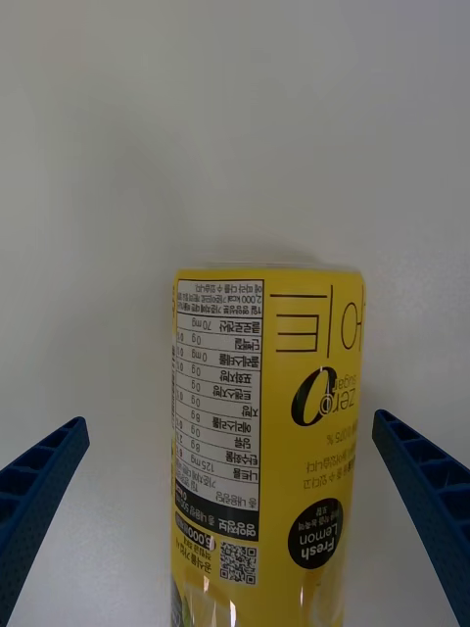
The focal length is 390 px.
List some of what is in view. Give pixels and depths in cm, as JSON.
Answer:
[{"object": "bottle", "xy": [263, 441], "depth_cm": 10.6}]

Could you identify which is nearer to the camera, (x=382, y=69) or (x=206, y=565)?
(x=206, y=565)

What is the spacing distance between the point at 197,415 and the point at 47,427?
3.95 inches

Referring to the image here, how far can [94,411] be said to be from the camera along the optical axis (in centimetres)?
17.2

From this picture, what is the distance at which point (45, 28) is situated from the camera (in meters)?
0.163

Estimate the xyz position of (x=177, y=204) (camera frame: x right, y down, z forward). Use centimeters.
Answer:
(-2.3, -4.7, 16.2)

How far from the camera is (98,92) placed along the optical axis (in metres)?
0.162

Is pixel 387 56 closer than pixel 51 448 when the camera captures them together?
No

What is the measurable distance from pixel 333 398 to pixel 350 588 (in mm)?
105

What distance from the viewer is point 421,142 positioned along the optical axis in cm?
14.6

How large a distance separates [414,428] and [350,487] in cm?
4.5

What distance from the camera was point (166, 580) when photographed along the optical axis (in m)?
0.174

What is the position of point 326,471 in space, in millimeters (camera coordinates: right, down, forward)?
(27, 45, 112)

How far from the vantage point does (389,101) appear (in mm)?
147

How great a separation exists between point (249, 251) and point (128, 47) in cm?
9.9

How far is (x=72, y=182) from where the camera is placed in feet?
0.548

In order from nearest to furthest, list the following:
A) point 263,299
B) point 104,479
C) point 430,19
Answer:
point 263,299 → point 430,19 → point 104,479

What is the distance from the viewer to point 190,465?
0.384 feet
